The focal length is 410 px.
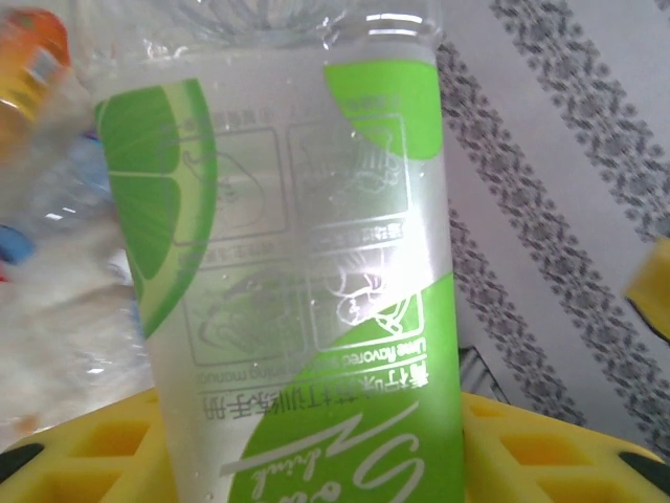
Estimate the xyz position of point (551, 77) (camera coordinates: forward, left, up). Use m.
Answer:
(0.541, -0.296, 0.236)

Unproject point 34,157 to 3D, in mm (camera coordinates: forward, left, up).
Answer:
(363, 262, 87)

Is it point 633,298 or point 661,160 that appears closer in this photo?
point 633,298

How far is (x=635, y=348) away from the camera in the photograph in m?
0.580

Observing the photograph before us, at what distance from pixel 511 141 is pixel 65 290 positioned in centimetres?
58.5

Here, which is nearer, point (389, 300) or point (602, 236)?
point (389, 300)

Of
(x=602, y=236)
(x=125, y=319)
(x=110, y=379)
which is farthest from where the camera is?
(x=602, y=236)

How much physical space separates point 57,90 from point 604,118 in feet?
2.126

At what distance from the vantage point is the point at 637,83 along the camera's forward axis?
19.30 inches

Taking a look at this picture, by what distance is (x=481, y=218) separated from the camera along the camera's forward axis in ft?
2.156

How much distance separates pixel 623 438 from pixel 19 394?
30.79 inches

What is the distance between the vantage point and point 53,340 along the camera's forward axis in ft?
1.115

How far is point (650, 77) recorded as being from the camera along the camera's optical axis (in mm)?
482

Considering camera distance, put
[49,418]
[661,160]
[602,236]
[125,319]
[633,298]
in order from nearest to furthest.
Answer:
1. [633,298]
2. [49,418]
3. [125,319]
4. [661,160]
5. [602,236]

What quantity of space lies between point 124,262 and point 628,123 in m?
0.598

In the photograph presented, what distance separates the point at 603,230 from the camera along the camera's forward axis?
0.559 meters

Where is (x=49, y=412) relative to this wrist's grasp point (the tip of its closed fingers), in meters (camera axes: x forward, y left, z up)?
(0.224, 0.218, -0.089)

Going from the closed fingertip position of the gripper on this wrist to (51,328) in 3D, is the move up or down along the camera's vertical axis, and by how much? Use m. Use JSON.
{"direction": "down", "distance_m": 0.027}

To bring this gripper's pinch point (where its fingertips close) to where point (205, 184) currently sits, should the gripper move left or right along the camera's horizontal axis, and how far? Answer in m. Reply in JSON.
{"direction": "left", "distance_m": 0.018}

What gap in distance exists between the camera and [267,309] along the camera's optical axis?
5.8 centimetres

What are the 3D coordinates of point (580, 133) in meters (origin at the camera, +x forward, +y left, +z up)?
(0.541, -0.335, 0.161)

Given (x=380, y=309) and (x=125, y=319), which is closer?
(x=380, y=309)

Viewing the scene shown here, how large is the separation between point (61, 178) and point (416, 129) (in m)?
0.376

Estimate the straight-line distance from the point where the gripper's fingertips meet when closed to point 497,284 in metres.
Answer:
0.644

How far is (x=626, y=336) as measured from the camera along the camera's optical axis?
58.3 centimetres

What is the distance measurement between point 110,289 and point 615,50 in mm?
629

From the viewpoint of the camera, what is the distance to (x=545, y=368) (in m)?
0.668
